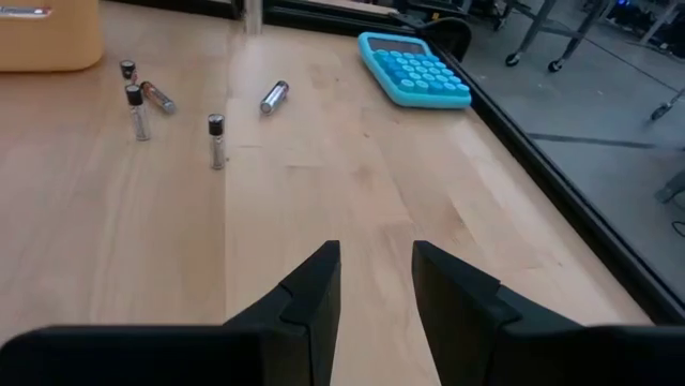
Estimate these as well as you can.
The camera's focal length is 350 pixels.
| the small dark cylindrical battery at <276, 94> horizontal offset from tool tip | left 77 mm |
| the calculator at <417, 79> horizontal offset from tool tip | right 76 mm |
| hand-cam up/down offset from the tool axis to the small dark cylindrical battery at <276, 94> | up 27 mm |
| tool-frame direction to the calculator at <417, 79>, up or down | up |
